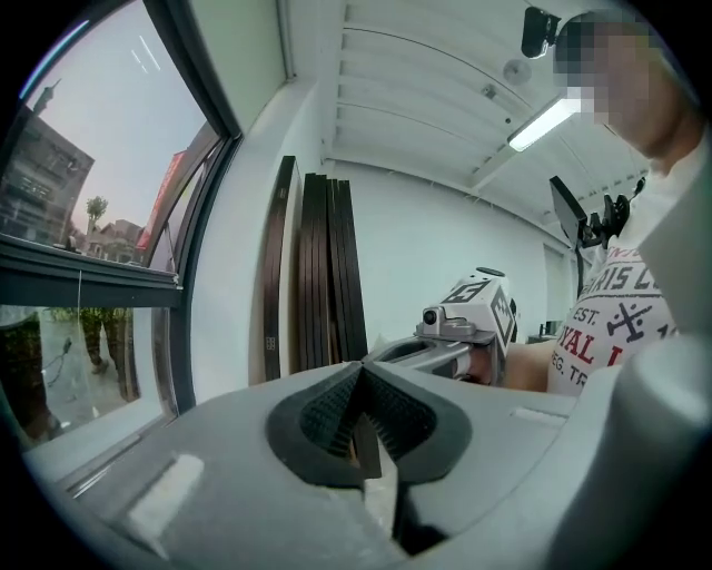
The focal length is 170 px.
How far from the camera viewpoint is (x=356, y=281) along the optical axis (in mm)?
761

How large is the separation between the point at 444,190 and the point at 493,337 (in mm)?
2311

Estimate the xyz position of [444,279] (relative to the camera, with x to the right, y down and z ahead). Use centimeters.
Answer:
(94.5, -3.7, 168.2)

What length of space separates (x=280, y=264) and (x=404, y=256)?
4.308ft

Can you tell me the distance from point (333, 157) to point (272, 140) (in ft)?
3.975

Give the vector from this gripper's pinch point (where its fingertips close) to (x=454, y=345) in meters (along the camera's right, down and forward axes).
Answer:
(0.084, 0.005, 0.029)

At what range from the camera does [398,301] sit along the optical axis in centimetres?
160.3

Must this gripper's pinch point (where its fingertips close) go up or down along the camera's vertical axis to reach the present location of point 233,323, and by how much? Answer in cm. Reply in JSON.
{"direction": "down", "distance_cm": 10.3}

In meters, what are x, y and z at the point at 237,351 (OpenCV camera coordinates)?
(-0.472, 0.270, 0.561)

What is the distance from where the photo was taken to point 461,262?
173.6 cm

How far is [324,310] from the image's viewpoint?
0.734m

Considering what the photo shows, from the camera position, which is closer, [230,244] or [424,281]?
[230,244]

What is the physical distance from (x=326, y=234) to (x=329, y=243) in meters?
0.048

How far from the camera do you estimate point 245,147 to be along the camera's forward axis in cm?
60.2

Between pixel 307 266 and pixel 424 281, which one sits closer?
pixel 307 266

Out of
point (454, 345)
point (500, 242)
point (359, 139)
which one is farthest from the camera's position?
point (500, 242)

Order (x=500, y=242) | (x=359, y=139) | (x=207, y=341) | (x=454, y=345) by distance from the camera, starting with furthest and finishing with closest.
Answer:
(x=500, y=242), (x=359, y=139), (x=207, y=341), (x=454, y=345)

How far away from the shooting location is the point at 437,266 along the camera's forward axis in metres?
1.693

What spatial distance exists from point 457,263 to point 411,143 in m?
1.417

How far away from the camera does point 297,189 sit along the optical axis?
0.767 m

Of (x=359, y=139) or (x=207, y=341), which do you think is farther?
(x=359, y=139)

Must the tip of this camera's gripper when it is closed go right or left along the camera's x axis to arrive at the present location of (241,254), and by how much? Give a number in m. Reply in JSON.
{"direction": "left", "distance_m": 0.452}

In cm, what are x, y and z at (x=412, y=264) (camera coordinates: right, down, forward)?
(57.1, -19.5, 166.2)

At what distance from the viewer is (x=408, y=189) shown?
69.48 inches

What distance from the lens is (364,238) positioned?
1639 millimetres

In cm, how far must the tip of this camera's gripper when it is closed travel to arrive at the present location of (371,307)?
147.7

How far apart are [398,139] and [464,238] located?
52.83 inches
